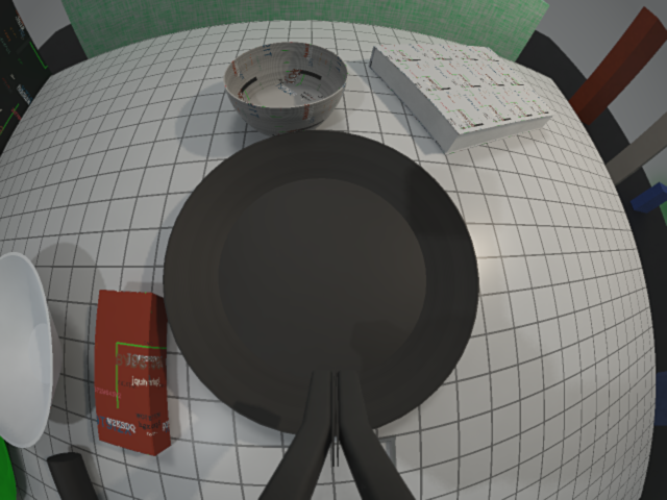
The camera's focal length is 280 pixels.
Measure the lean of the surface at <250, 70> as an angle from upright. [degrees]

14

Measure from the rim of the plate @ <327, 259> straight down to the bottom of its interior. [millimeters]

20

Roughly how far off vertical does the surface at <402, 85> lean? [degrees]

0

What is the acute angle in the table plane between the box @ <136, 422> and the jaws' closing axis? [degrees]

88

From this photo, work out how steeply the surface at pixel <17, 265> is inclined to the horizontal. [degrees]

48

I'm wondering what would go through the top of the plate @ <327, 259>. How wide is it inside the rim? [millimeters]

202

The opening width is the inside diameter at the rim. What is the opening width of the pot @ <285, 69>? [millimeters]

101

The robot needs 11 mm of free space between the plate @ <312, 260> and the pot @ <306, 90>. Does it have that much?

Nope

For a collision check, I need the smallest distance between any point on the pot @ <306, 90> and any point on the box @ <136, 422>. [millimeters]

142

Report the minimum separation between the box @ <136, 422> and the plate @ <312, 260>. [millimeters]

9

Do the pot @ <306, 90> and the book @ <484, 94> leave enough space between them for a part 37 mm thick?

Yep

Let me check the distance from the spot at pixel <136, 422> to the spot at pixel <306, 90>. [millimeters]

305

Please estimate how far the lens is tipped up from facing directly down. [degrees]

21

